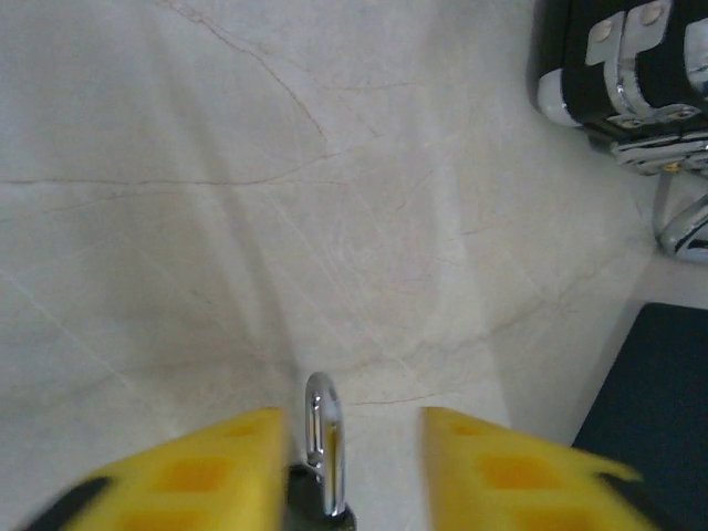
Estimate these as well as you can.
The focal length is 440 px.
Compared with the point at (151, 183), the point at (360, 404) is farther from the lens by 3.3cm.
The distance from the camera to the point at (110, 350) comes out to 9.8cm.
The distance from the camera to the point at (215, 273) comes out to 10.8cm.
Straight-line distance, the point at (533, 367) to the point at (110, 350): 14.8cm.
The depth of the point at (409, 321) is 13.9cm.
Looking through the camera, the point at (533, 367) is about 17.0cm away.
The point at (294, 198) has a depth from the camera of 11.7cm.
